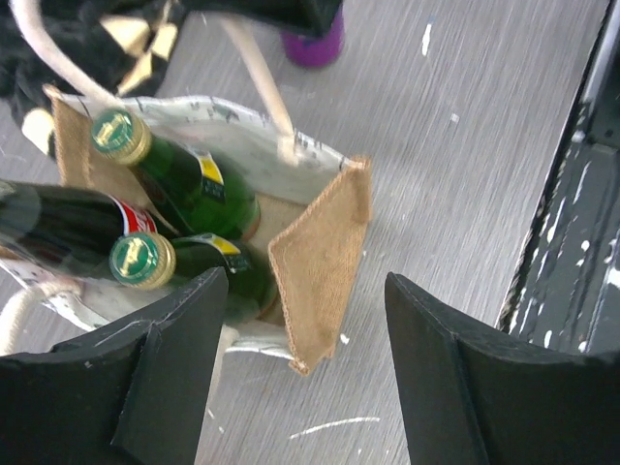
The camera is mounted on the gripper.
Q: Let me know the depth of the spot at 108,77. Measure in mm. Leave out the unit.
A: 387
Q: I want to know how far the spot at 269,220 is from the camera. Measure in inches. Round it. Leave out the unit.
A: 14
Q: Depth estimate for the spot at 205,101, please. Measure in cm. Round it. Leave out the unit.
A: 23
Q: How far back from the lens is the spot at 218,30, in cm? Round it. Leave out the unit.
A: 42
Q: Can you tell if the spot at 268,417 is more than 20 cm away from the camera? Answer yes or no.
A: Yes
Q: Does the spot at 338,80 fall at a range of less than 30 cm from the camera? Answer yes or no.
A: No
